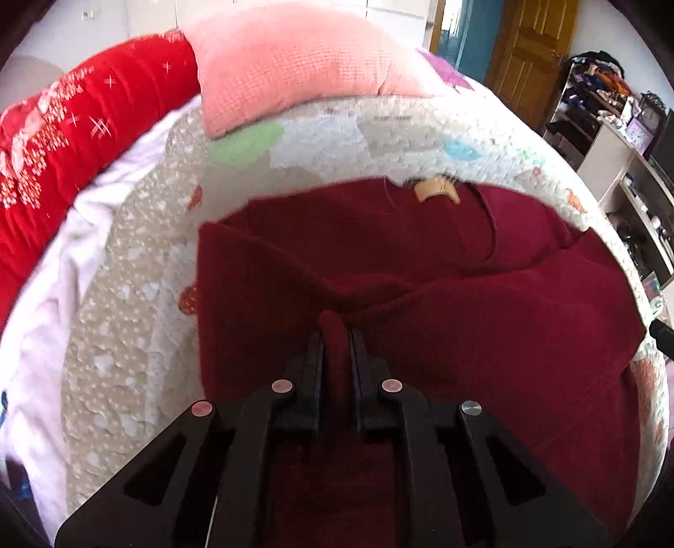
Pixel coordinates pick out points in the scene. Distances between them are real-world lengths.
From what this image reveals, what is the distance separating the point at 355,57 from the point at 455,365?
0.381 metres

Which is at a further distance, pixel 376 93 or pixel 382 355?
pixel 376 93

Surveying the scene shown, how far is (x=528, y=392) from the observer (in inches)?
4.04

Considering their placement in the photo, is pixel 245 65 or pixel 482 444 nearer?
pixel 482 444

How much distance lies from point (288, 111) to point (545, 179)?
1.219 feet

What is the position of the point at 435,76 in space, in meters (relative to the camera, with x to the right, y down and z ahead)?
(0.184, -0.359, 0.339)

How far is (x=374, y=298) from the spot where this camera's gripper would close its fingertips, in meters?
0.032

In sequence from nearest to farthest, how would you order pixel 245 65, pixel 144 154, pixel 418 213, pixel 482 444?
pixel 482 444
pixel 418 213
pixel 245 65
pixel 144 154

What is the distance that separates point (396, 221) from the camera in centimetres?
18.4

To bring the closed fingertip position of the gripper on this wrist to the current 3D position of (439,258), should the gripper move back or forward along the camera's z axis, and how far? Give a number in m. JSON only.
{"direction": "forward", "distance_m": 0.042}

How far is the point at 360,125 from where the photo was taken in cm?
27.6

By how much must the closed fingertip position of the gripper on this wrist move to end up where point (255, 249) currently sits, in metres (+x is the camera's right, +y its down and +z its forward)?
(-0.042, -0.049, 0.004)

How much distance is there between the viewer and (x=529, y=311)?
125mm

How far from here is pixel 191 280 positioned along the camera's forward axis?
0.545 feet

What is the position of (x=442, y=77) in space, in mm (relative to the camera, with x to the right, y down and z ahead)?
(271, -493, 463)

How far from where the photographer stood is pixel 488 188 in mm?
222

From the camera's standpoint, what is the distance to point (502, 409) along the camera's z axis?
3.90 inches

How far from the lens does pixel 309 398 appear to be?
0.074m

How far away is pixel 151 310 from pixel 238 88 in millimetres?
257

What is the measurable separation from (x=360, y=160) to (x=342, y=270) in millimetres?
143

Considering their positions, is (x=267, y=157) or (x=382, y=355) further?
(x=267, y=157)

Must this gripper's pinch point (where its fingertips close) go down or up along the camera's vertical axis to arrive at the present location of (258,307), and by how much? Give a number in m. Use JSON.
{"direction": "up", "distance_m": 0.019}

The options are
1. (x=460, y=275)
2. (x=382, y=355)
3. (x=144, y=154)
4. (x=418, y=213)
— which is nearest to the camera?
(x=382, y=355)

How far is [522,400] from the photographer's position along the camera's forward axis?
3.96 inches

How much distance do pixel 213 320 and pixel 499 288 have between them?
16.1cm

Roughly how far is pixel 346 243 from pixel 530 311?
129 millimetres

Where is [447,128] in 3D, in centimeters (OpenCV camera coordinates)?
(16.6, -21.4, 30.7)
